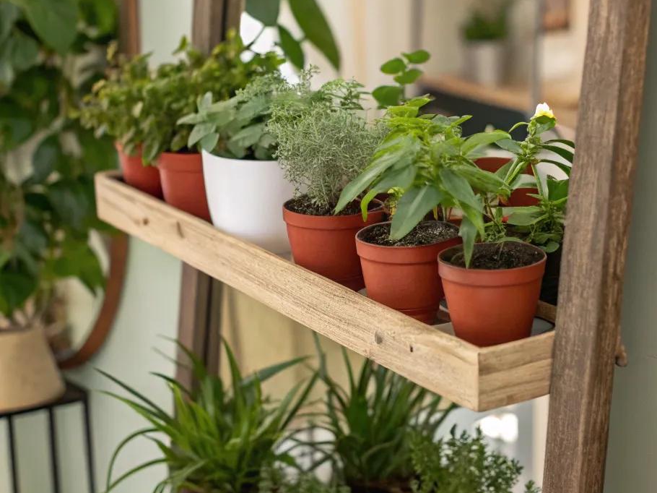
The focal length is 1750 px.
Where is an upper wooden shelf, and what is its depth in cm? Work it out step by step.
Pixel: (338, 306)
Opposite edges: (99, 202), (541, 395)
Size in the image = √((541 - 99)² + (395 - 202)²) = 482 px
Actual size ≈ 43.3 cm
Distance = focal length · actual size / size in the image = 1750 · 43.3 / 482 = 157.2 cm
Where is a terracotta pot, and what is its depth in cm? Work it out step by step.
Pixel: (492, 298)
Opposite edges: (447, 301), (538, 296)
Size in the image = √((538 - 447)² + (301 - 296)²) = 91 px
Actual size ≈ 7.7 cm
Distance = focal length · actual size / size in the image = 1750 · 7.7 / 91 = 148.1 cm
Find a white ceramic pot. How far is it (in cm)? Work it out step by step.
Pixel: (247, 200)
Opposite edges: (209, 153), (289, 251)
Size in the image = √((289 - 209)² + (251 - 153)²) = 127 px
Actual size ≈ 12.7 cm
Distance = focal length · actual size / size in the image = 1750 · 12.7 / 127 = 175.0 cm
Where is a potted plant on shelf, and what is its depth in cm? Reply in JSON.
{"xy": [213, 451], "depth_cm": 196.3}
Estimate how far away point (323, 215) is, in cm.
164.8
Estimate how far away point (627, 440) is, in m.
1.57
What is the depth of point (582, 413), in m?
1.46
